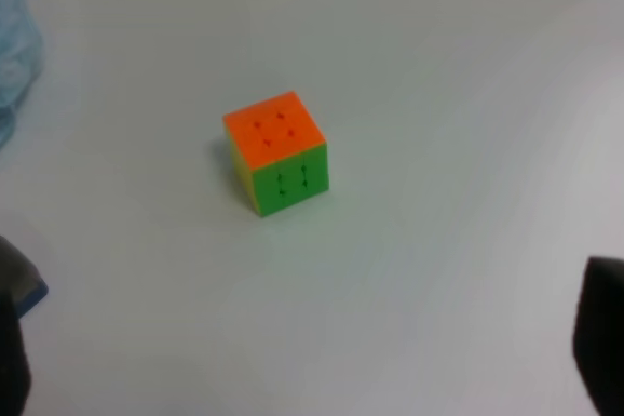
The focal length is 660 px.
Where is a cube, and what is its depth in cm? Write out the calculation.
Pixel: (276, 141)
Edges: (260, 103), (299, 201)
Apparent span = sqrt((299 - 260)**2 + (201 - 103)**2) = 105 px
Real span ~ 7.3 cm
Depth = focal length * real span / apparent span = 660 * 7.3 / 105 = 45.9 cm
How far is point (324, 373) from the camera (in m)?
0.39
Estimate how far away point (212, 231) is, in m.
0.46
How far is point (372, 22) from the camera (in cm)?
59.1
